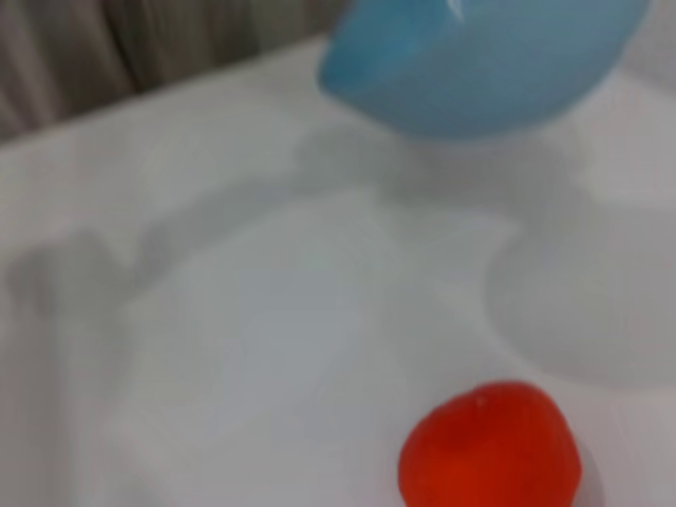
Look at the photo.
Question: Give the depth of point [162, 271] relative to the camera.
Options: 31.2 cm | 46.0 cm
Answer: 46.0 cm

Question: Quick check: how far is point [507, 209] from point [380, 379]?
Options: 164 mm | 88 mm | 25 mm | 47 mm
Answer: 164 mm

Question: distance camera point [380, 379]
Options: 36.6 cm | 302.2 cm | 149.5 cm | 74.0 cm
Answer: 36.6 cm

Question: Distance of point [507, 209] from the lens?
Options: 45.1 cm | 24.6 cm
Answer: 45.1 cm

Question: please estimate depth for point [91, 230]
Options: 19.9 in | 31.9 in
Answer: 19.9 in

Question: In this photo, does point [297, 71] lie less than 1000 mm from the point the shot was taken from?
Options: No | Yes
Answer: Yes

